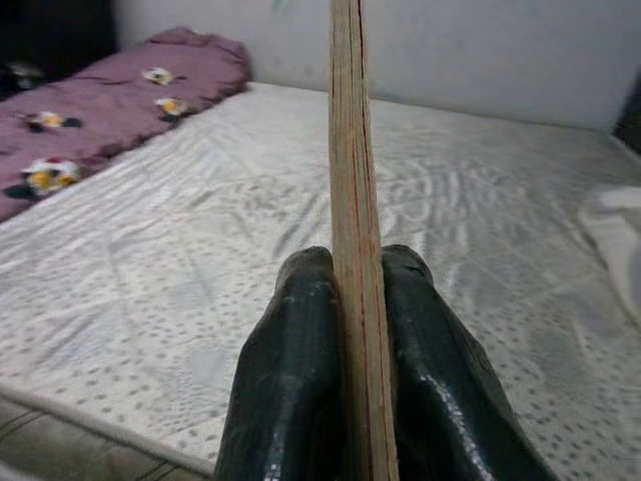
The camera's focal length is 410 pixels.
> Need depth of point (172, 267) from the camera. Measure in centimeters. Round it.
approx. 58 centimetres
> What is the distance between the camera and point (148, 173)? Measure in centimeters. Round it.
approx. 82 centimetres
> I want to know how far point (172, 267) is from point (426, 235). Measure in centimeters. Round it.
approx. 41 centimetres
> Compare the depth of point (426, 235) and point (35, 442). Which is farther?
point (426, 235)
> Point (590, 206) is how far from the camera? Measure in centimeters. Round it.
approx. 71 centimetres
